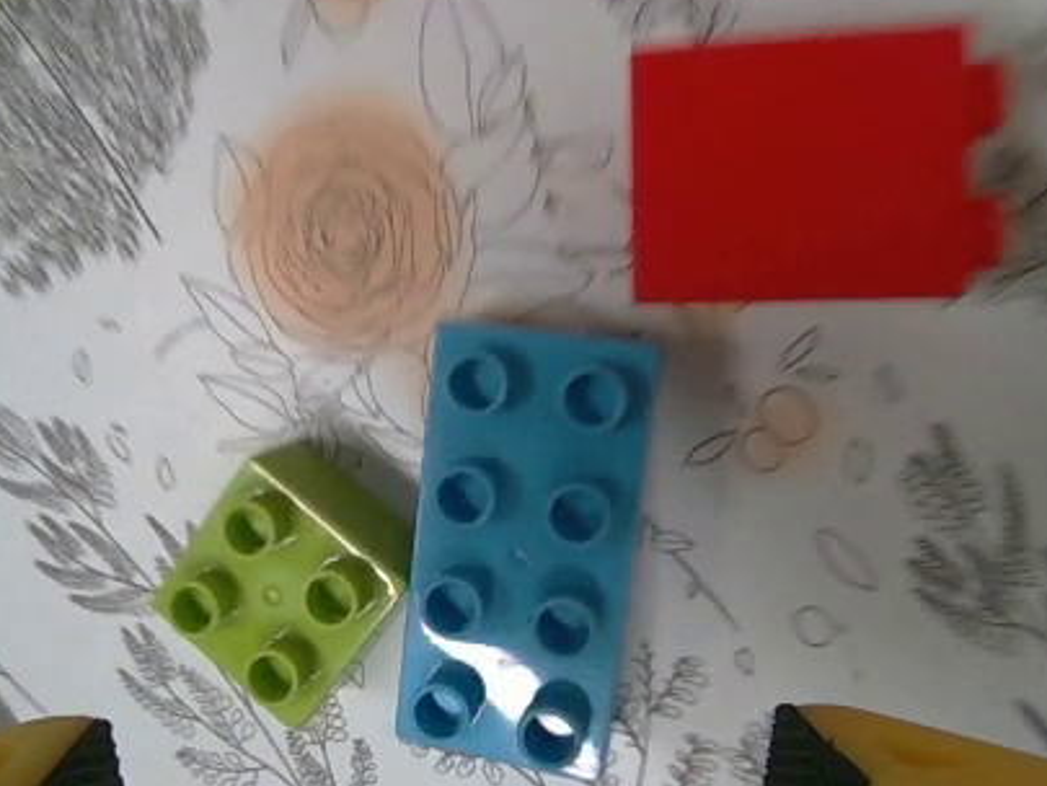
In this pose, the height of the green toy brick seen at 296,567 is 0.024 m.
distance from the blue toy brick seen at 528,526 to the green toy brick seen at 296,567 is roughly 0.037 m
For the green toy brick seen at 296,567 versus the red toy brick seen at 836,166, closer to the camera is the red toy brick.
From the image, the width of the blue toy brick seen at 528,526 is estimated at 0.031 m.
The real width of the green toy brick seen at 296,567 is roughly 0.030 m.
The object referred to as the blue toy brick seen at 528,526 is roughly 0.062 m long.
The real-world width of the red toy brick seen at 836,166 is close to 0.037 m.
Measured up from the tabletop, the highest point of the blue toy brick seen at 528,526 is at 0.024 m.
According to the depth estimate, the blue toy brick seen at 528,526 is 0.143 m from the camera.
